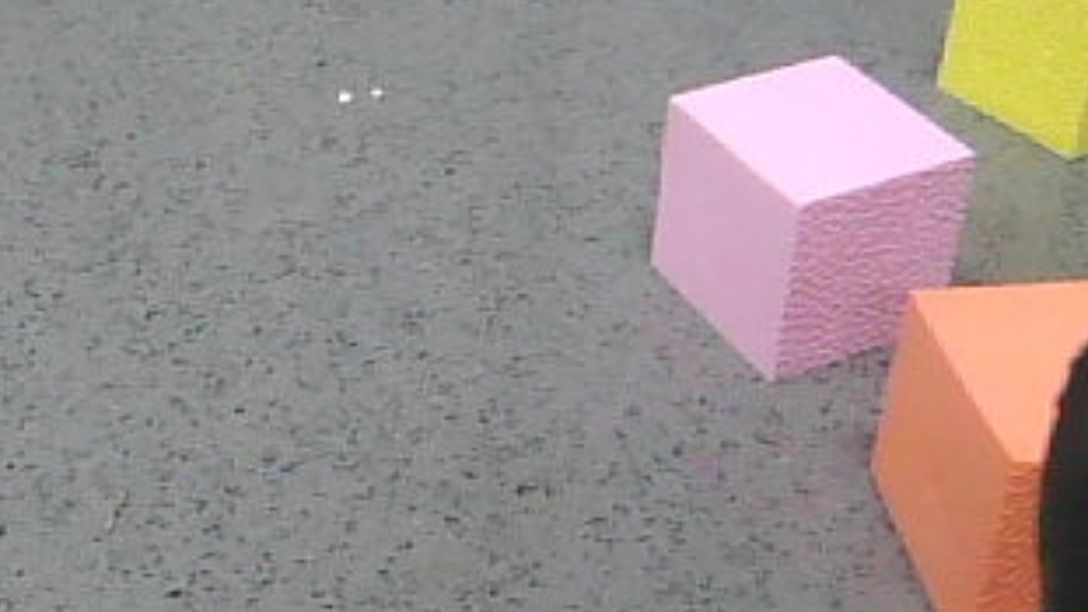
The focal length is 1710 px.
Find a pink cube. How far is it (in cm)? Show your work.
Position in the image: (809, 190)
Edges: (700, 306), (895, 100)
Size in the image = sqrt((895 - 700)^2 + (306 - 100)^2) = 284 px
Real size: about 8.0 cm
Depth = focal length * real size / size in the image = 1710 * 8.0 / 284 = 48.2 cm
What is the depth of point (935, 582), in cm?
40.1
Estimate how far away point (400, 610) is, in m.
0.397
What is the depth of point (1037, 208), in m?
0.554
